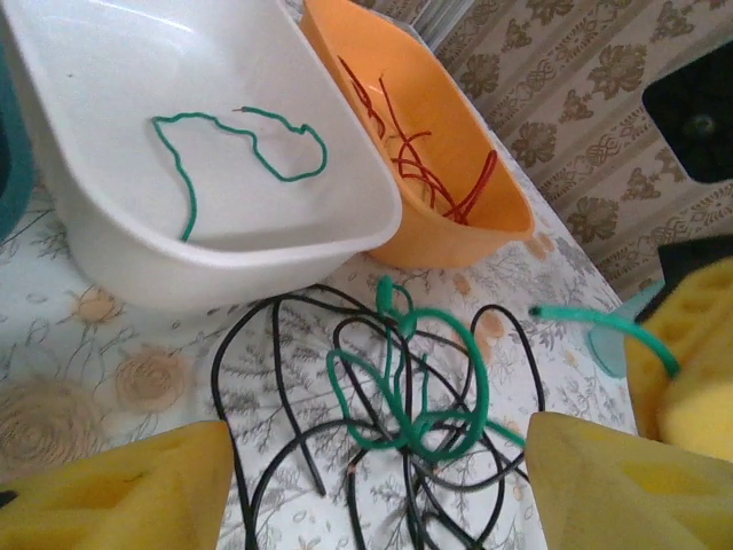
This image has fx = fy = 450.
If someone blew on the white tub at 97,65 from the side facing away from the middle of the photo, which way would it drift in the image, left or right? right
Measured horizontally, which side edge of the photo is a shorter distance from the white tub at 97,65: right or left? left
